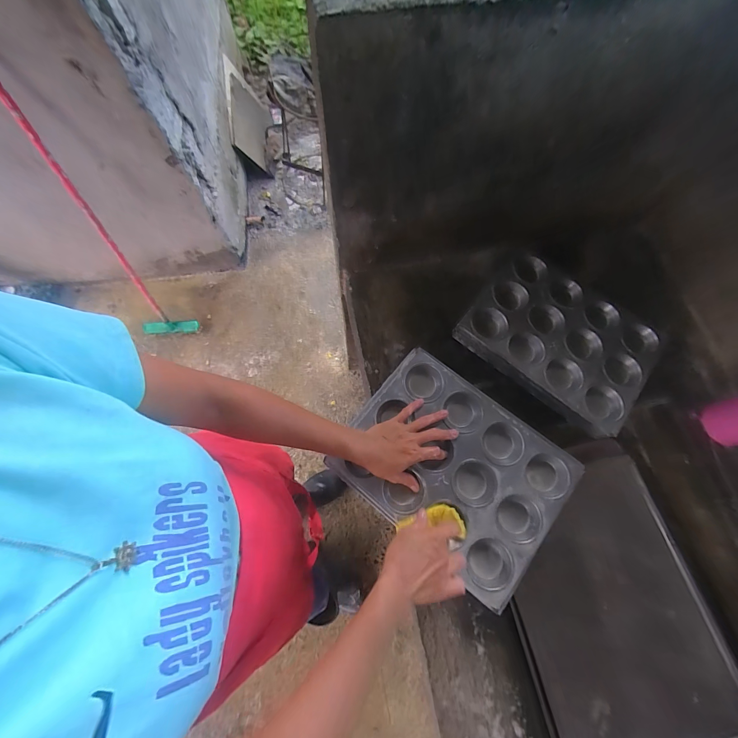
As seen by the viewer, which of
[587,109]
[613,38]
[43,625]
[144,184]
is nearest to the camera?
[43,625]

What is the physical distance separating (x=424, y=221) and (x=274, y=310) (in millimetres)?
1117

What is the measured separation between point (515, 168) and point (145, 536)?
2.094 ft

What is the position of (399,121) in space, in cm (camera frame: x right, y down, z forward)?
(3.4, -28.1, 35.7)

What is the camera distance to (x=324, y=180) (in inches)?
74.16

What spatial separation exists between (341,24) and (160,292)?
1570 mm

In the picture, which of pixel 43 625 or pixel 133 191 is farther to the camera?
pixel 133 191

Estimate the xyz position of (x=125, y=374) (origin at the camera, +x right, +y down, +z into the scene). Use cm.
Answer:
(-20.2, 0.5, 26.1)

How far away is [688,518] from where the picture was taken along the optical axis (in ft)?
2.020

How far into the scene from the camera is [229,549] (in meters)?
0.273

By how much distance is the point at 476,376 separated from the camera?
0.616 m

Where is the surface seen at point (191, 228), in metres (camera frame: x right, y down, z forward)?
(-0.770, -0.609, 1.363)

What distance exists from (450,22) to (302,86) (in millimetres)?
1668

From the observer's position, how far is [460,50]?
13.36 inches

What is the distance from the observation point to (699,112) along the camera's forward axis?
47.4 cm

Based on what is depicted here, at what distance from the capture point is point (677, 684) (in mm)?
528

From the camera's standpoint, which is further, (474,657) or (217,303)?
(217,303)

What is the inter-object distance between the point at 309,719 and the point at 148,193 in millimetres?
1540

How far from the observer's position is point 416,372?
0.553 meters

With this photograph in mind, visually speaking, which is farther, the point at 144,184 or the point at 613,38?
the point at 144,184

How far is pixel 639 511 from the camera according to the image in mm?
610

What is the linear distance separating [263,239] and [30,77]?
93.7cm

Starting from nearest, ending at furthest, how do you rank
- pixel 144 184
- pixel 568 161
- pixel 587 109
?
pixel 587 109 < pixel 568 161 < pixel 144 184
